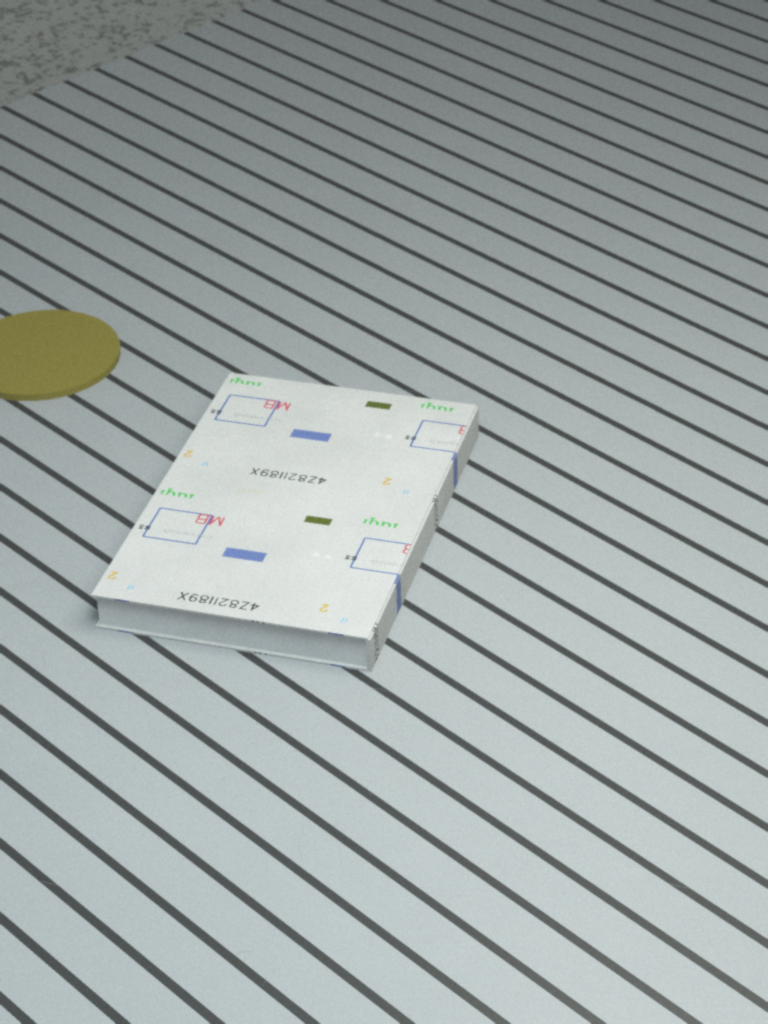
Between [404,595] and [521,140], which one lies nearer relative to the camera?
[404,595]

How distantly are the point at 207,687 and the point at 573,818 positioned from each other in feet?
0.589

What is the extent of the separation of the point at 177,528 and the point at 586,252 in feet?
1.156

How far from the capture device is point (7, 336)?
4.293 ft

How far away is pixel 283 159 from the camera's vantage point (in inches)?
58.04

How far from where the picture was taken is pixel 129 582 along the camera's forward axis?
110.1 centimetres

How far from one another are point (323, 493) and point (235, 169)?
0.375 meters

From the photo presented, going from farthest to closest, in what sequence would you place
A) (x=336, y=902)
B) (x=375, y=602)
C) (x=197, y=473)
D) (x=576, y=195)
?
(x=576, y=195) > (x=197, y=473) > (x=375, y=602) > (x=336, y=902)

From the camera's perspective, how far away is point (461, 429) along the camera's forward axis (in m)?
1.194

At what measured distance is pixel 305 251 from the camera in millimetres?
1382

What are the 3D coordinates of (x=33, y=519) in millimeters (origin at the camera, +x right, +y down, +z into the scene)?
(-170, 4, 1177)

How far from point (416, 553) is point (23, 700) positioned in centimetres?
19.4

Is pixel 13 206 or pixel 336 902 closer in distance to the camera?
pixel 336 902

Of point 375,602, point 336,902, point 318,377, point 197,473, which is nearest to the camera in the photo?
point 336,902

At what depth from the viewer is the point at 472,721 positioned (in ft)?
3.428

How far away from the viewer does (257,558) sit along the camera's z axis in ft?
3.652

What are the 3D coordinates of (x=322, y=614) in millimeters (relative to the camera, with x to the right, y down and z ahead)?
(-27, 46, 1078)

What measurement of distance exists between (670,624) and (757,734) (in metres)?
0.082

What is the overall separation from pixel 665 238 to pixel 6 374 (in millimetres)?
383

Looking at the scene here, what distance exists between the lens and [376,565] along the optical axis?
1106 mm

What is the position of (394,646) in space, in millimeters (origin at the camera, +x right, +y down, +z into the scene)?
(5, 60, 1088)

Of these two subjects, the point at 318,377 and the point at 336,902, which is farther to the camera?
the point at 318,377

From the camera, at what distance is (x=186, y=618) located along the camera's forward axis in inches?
42.90
